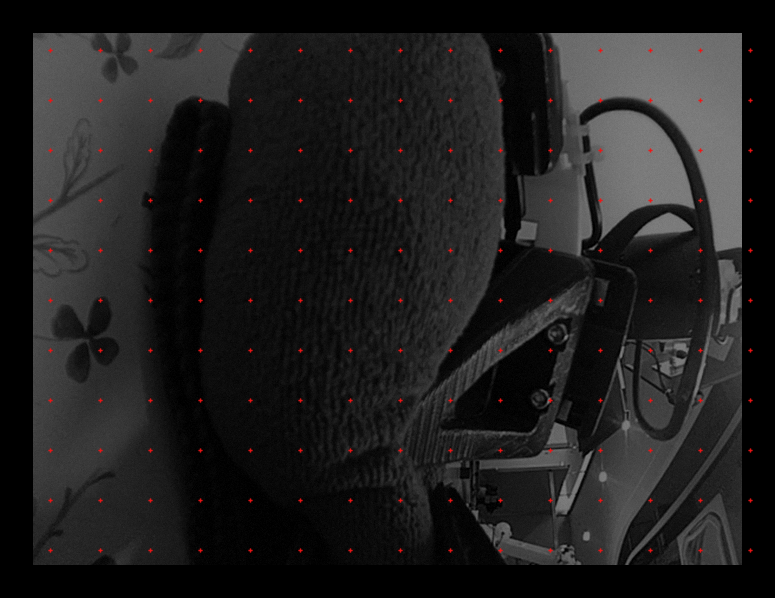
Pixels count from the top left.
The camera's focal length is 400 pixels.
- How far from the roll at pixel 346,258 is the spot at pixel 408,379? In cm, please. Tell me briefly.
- About 2.3cm apart.
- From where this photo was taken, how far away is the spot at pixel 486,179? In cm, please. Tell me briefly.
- Maybe 6.6cm.
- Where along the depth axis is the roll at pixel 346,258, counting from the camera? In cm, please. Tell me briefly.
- Looks like 5.9cm.
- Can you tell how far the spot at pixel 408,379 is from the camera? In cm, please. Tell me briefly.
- Somewhere near 6.8cm.
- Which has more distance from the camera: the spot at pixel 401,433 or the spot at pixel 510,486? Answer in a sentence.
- The farther one is the spot at pixel 510,486.
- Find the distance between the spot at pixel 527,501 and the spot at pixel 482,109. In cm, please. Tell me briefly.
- Around 422.0cm, point to point.
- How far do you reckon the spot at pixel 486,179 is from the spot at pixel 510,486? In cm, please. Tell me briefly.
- About 405.7cm.
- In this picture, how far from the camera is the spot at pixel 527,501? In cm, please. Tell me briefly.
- Estimated at 349.2cm.
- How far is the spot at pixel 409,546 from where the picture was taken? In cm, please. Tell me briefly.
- 6.8cm.
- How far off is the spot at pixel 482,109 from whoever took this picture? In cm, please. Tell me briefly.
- Maybe 6.2cm.
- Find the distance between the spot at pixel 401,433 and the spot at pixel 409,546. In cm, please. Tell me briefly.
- 2.4cm
